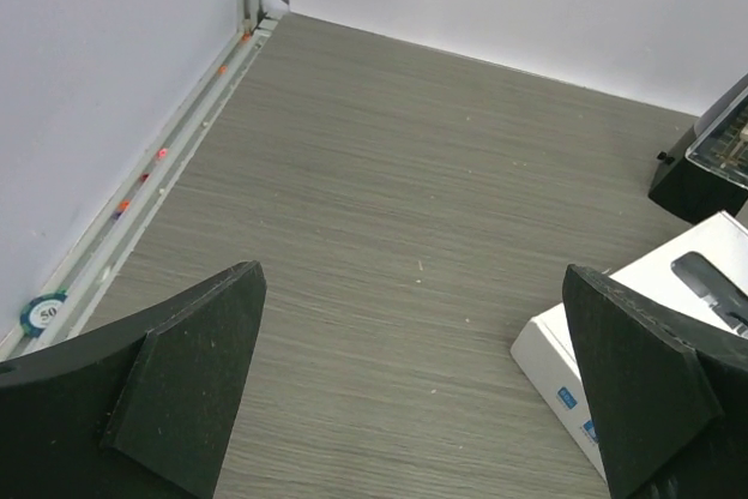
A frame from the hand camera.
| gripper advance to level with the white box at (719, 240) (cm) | 21 |
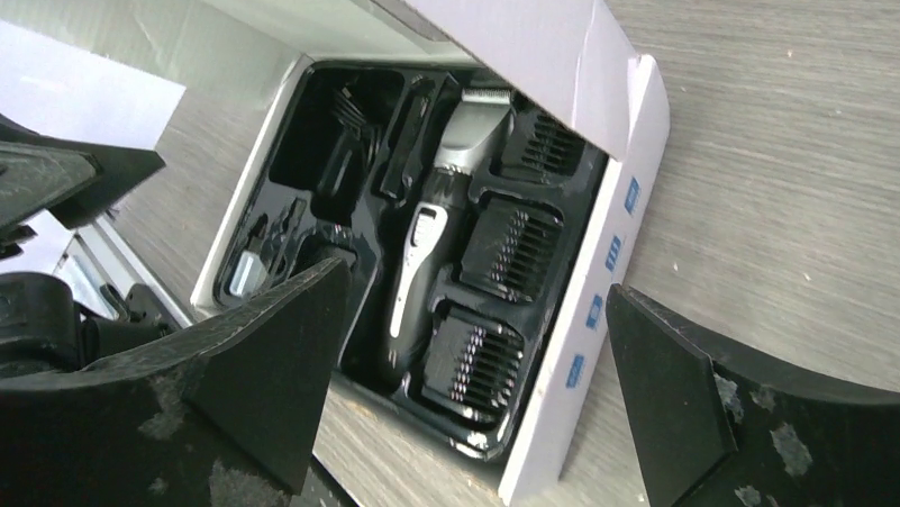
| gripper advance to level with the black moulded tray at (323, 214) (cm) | 13 |
